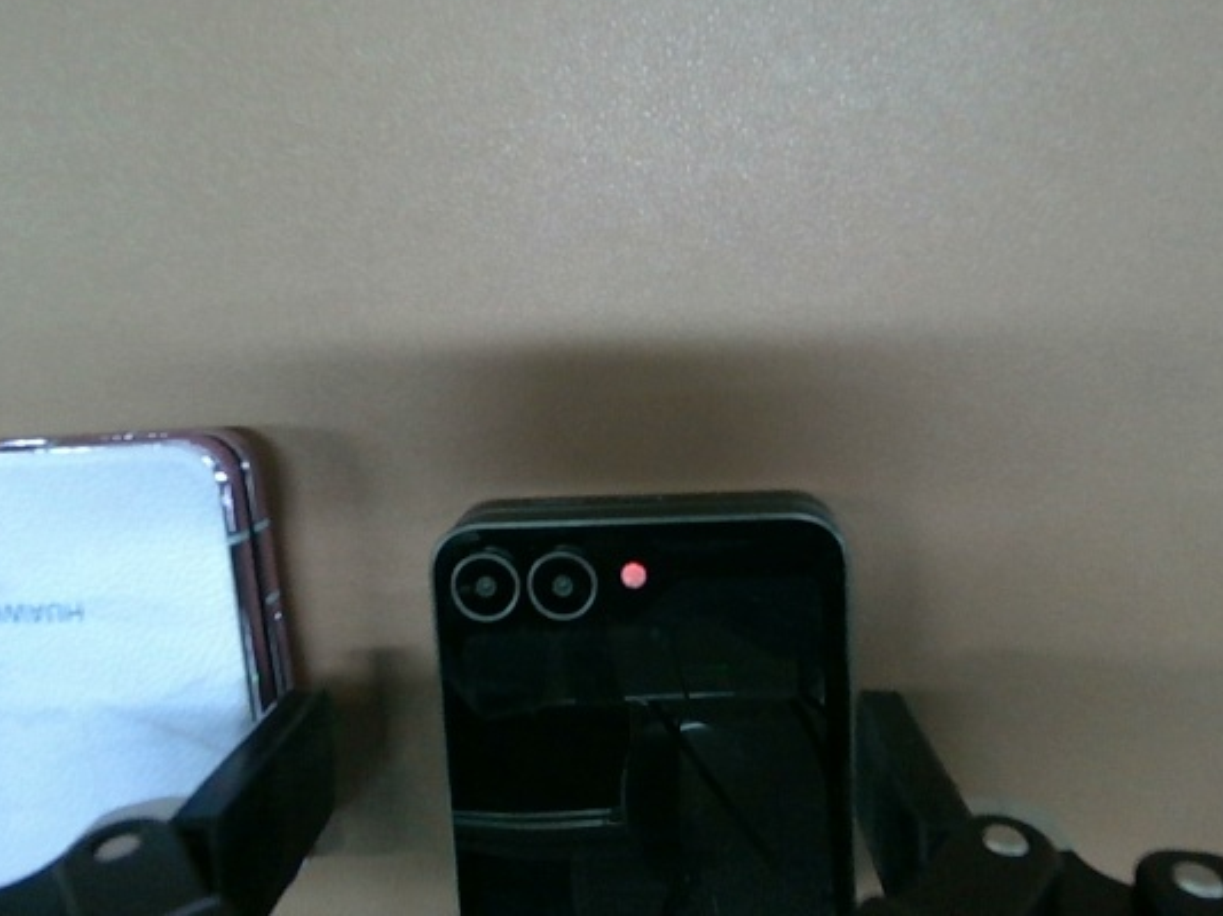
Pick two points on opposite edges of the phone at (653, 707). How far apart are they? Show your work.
Actual size ≈ 6.4 cm
Opposite edges: (446, 713), (849, 702)
Size in the image = sqrt((849 - 446)^2 + (713 - 702)^2) = 403 px
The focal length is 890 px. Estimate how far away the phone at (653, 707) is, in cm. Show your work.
Depth = focal length * actual size / size in the image = 890 * 6.4 / 403 = 14.1 cm
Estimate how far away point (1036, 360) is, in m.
0.155
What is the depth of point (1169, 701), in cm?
16.2
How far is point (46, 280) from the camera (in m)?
0.162
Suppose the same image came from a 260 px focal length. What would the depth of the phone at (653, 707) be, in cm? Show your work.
Depth = focal length * actual size / size in the image = 260 * 6.4 / 403 = 4.1 cm
